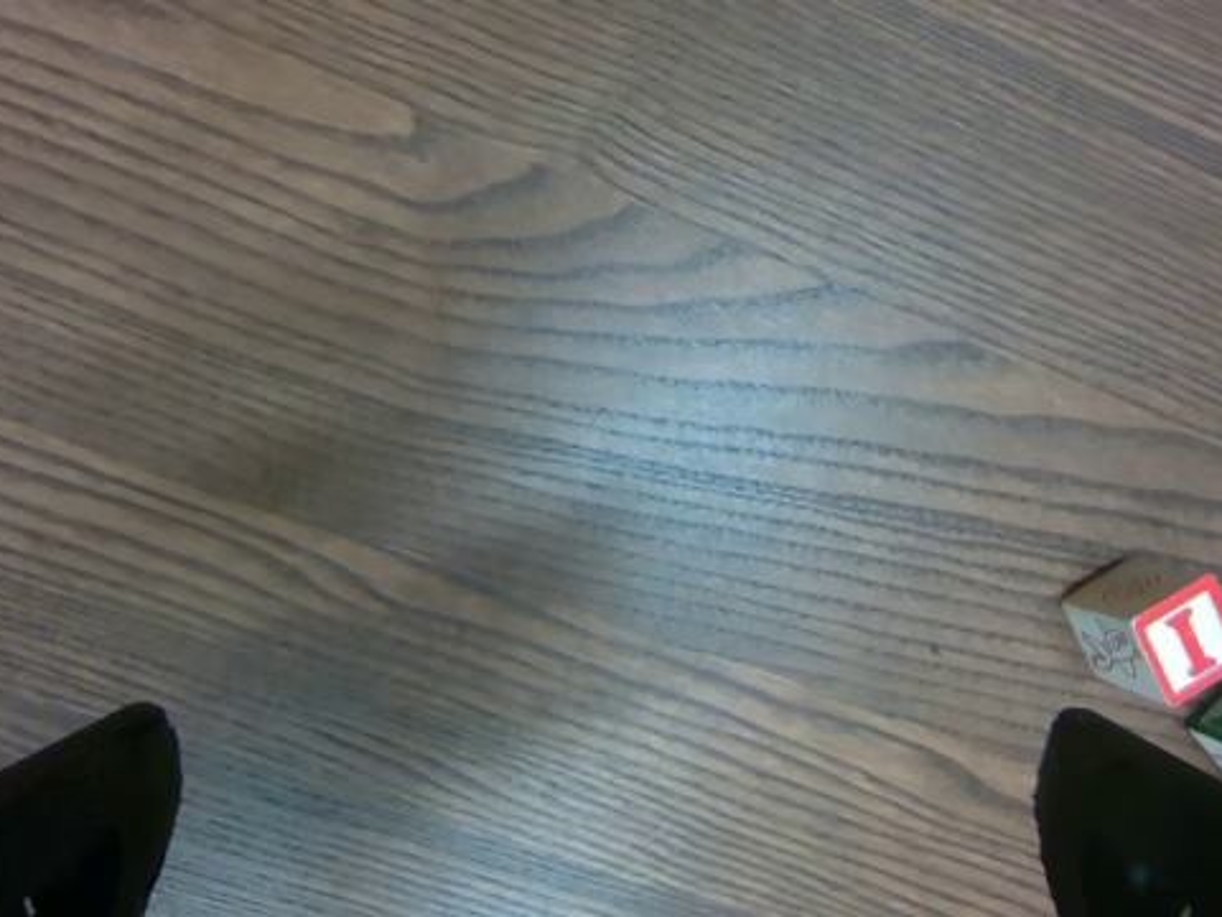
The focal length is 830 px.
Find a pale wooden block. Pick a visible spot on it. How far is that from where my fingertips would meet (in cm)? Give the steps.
Where the fingertips would meet: at (587, 753), depth ≈ 9.5 cm
Pale wooden block: at (1149, 612), depth ≈ 23.6 cm
Forward = object depth - fingertip depth = 23.6 - 9.5 = 14.1 cm
Right of the fingertips ≈ 16.0 cm
Down from the fingertips ≈ 1.0 cm
Total distance = √(forward² + right² + down²) = √(14.1² + 16.0² + 1.0²) = 21.3 cm
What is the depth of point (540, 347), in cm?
24.3
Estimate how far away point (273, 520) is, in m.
0.235
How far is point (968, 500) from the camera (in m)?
0.261
